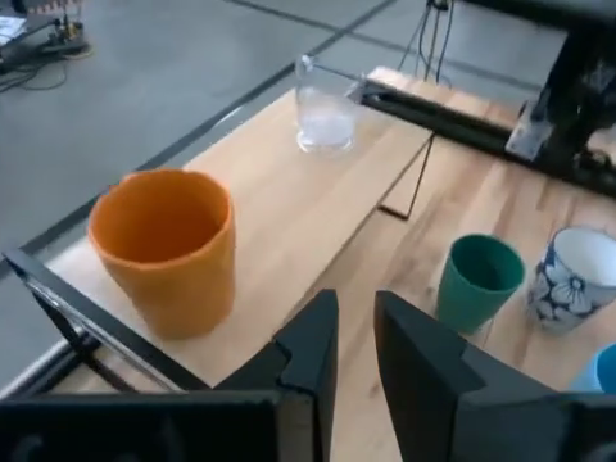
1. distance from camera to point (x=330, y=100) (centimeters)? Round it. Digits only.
43
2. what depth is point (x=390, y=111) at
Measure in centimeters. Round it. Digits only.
82
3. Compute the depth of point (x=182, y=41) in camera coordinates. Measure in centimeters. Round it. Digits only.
308
